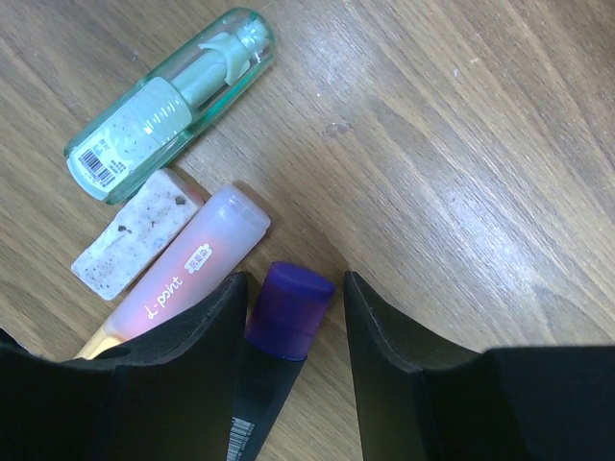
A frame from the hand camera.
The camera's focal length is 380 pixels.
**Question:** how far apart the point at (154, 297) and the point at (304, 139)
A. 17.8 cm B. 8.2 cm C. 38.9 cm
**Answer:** B

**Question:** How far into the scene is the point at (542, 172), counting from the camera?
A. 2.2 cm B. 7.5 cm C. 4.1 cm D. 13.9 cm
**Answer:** D

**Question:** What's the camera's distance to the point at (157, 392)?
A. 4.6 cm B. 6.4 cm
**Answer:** B

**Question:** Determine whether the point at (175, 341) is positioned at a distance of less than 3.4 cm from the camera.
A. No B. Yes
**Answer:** A

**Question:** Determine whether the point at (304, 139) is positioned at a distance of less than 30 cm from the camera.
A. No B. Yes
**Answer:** B

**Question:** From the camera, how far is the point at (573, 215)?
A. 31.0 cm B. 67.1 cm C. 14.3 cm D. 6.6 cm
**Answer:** C

